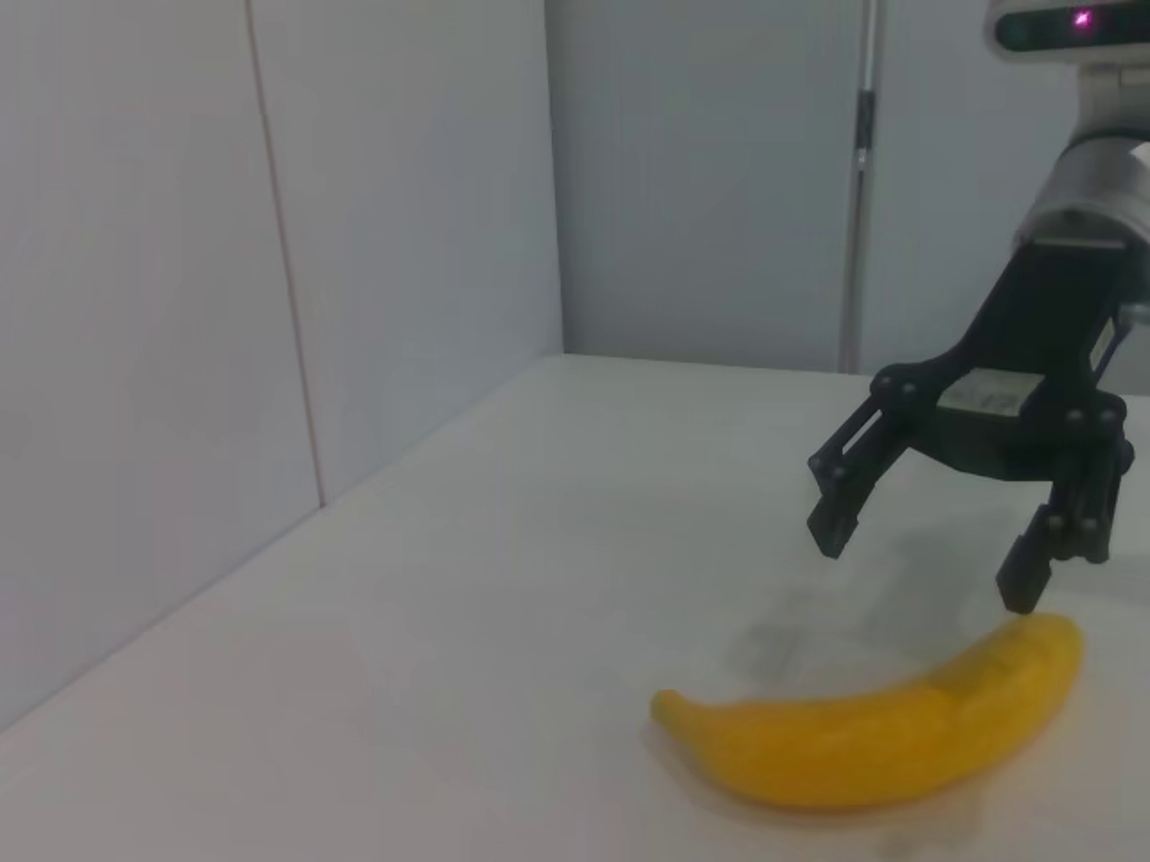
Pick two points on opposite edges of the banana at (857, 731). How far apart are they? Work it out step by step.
Physical span ≈ 15.3 cm
Edges: (696, 764), (1071, 688)
Apparent span = √((1071 - 696)² + (764 - 688)²) = 383 px
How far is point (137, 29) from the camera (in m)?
0.48
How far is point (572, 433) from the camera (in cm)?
75.6
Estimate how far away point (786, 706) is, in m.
0.42
